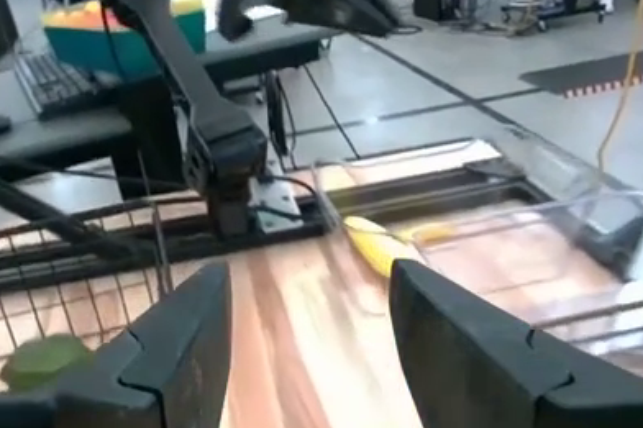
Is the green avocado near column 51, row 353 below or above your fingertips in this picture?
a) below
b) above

a)

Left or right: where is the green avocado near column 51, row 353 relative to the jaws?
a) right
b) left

b)

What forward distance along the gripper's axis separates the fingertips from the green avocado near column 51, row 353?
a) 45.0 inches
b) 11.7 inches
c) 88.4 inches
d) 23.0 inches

b)

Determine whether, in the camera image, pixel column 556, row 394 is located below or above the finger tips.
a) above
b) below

b)

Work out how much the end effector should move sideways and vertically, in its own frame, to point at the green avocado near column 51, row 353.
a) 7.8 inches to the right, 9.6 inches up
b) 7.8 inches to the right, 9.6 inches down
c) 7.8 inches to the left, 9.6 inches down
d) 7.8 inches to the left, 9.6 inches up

c)

